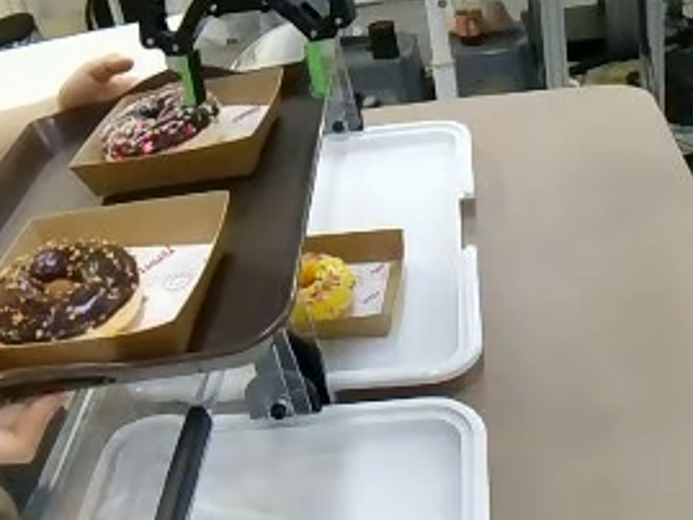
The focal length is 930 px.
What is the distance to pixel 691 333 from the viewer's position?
0.75 m

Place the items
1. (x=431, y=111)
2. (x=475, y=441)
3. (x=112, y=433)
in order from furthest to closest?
(x=431, y=111) > (x=112, y=433) > (x=475, y=441)

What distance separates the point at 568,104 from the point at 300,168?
1.965ft

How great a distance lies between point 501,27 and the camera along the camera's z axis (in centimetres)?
310.5

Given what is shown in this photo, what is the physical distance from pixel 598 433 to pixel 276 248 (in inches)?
11.40

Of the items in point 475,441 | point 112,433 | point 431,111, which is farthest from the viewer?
point 431,111

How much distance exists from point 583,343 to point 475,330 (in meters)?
0.10

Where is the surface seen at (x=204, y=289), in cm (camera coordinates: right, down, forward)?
(-8.5, 1.7, 55.7)

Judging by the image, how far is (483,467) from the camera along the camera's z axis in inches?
25.16

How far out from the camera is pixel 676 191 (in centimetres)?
93.3

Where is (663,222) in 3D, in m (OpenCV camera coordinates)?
(0.314, -0.039, 0.891)

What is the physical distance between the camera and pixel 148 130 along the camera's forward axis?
69.3 cm

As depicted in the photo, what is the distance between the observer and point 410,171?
1.04 meters

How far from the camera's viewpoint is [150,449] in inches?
28.55

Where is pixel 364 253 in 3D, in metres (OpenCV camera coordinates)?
(0.017, -0.006, 0.912)

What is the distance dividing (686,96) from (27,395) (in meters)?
2.63

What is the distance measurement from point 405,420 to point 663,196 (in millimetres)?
414

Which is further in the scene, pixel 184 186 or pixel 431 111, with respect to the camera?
pixel 431 111

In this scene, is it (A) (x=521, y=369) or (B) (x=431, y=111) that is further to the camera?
(B) (x=431, y=111)

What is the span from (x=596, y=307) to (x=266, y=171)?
0.33 meters

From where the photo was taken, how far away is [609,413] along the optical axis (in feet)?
2.27

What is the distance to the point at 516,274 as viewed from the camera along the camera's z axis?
0.86 m
